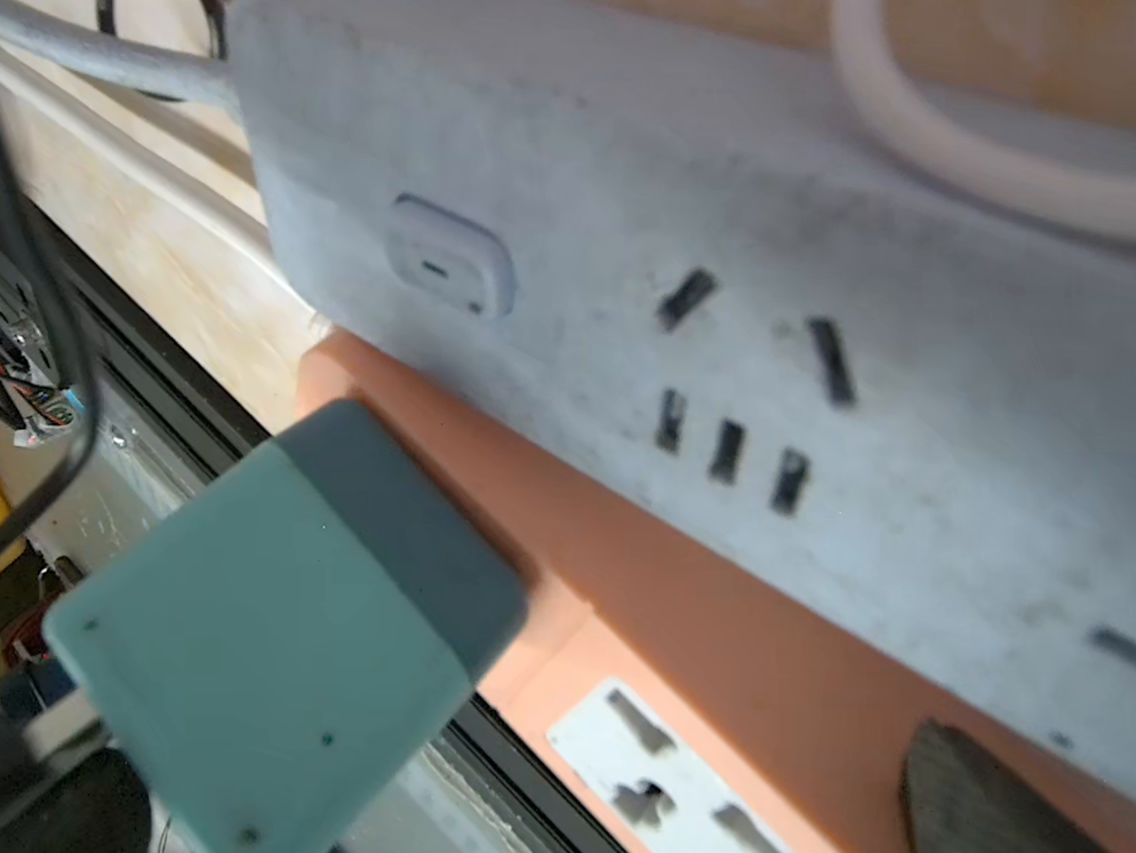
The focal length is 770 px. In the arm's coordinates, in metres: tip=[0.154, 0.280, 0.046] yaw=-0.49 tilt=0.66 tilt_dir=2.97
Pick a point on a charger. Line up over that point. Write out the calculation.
Charger: pixel (286, 648)
Going straight down, the gripper lands at: (589, 706)
Error right in the picture ≈ -0.029 m
Error up in the picture ≈ 0.015 m
Picture right, in the arm's axes = (cos(yaw), sin(yaw)) = (cos(-0.49), sin(-0.49)) = (0.882, -0.471)
Picture up, in the arm's axes = (-sin(yaw), cos(yaw)) = (0.471, 0.882)
Move = error right × picture right + error up × picture up = -0.029 × (0.882, -0.471) + 0.015 × (0.471, 0.882) = (-0.019, 0.027) m
Goal = tip + move = (0.154, 0.280) + (-0.019, 0.027) = (0.135, 0.307) m
Distance to move = √((-0.019)² + 0.027²) = 0.033 m
Already lined up (within 0.02 m)? 0.033 ≥ 0.02, so no
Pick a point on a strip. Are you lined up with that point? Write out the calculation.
Strip: pixel (702, 635)
Going straight down, the gripper lands at: (589, 706)
Error right in the picture ≈ 0.010 m
Error up in the picture ≈ 0.017 m
Picture right, in the arm's axes = (cos(yaw), sin(yaw)) = (cos(-0.49), sin(-0.49)) = (0.882, -0.471)
Picture up, in the arm's axes = (-sin(yaw), cos(yaw)) = (0.471, 0.882)
Move = error right × picture right + error up × picture up = 0.010 × (0.882, -0.471) + 0.017 × (0.471, 0.882) = (0.017, 0.010) m
Goal = tip + move = (0.154, 0.280) + (0.017, 0.010) = (0.171, 0.290) m
Distance to move = √(0.017² + 0.010²) = 0.01972 m
Lined up (within 0.02 m)? 0.01972 < 0.02, so yes
